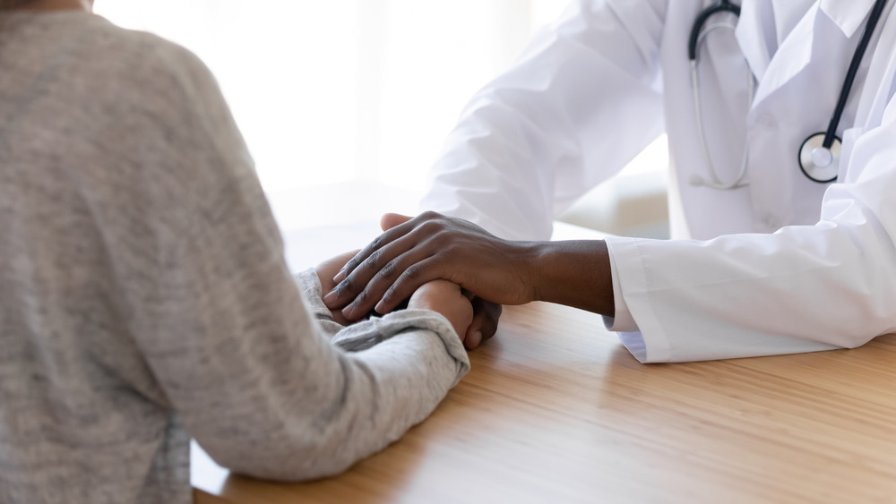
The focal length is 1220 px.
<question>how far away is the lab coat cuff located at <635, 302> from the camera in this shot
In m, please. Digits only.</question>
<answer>1.22</answer>
